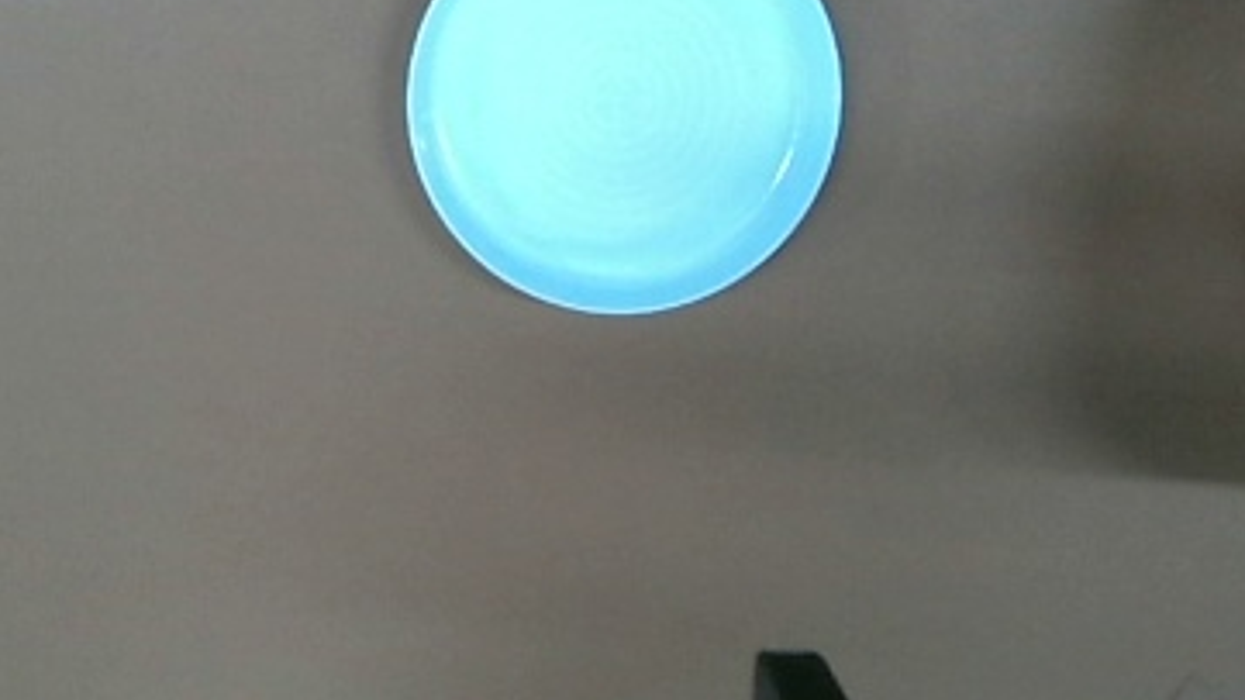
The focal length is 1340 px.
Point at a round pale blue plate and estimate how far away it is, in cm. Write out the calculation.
Position in the image: (625, 84)
Opposite edges: (408, 98), (839, 98)
Size in pixels = 839 − 408 = 431 px
Real size ≈ 18.6 cm
Distance = focal length × real size ÷ size in pixels = 1340 × 18.6 ÷ 431 = 57.8 cm
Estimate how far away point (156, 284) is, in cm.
61.3
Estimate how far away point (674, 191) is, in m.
0.594
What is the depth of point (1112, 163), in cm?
59.2
